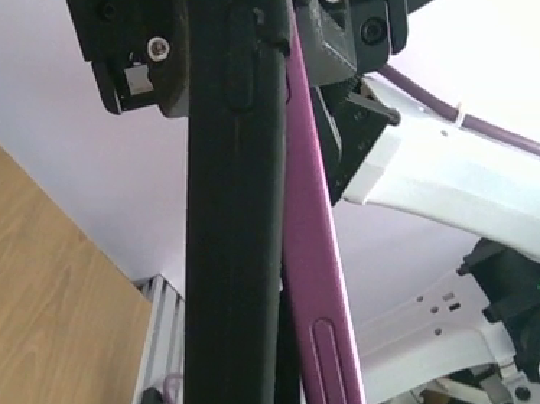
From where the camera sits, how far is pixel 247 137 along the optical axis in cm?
6.8

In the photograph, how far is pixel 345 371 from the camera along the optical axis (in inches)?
3.50

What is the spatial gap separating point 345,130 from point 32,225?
413 millimetres

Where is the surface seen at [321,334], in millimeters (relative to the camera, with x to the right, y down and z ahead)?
(8, 21, 88)

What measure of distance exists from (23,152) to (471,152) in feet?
1.77

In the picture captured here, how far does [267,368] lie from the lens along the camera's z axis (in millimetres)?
70

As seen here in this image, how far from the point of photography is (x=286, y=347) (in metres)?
0.09

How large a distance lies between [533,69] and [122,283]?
1.775 feet

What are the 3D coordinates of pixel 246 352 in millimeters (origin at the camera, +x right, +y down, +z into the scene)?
(-3, 19, 69)

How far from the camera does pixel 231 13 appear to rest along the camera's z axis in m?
0.07

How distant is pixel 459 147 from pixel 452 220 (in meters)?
0.05

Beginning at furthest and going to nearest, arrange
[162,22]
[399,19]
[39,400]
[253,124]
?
1. [39,400]
2. [399,19]
3. [162,22]
4. [253,124]

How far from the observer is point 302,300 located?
89mm

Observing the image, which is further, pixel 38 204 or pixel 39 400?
pixel 38 204

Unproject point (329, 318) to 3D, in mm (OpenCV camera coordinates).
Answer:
(9, 18, 89)

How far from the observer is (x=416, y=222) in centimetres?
76.7

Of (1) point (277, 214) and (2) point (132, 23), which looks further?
(2) point (132, 23)

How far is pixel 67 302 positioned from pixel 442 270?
51.0 centimetres

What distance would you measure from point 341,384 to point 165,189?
648mm

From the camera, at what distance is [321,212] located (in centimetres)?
9.0

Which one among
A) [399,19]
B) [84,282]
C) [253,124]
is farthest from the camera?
[84,282]

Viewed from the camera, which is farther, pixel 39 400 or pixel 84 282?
pixel 84 282

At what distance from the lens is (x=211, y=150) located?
0.223 ft
